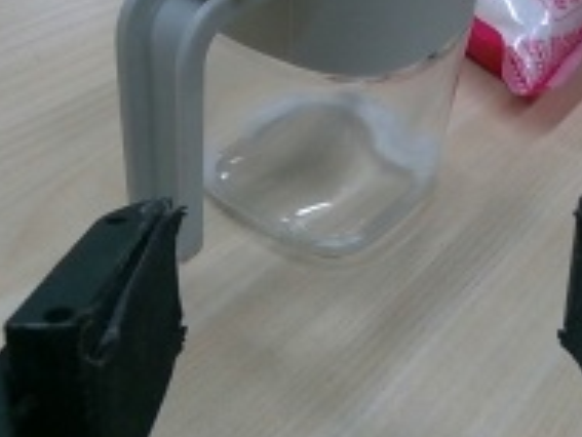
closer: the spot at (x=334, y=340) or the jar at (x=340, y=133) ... The spot at (x=334, y=340)
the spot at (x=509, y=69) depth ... 27.4 centimeters
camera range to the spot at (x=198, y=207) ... 16.9 centimeters
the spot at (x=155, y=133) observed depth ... 15.9 centimeters
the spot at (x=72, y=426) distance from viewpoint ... 7.1 centimeters
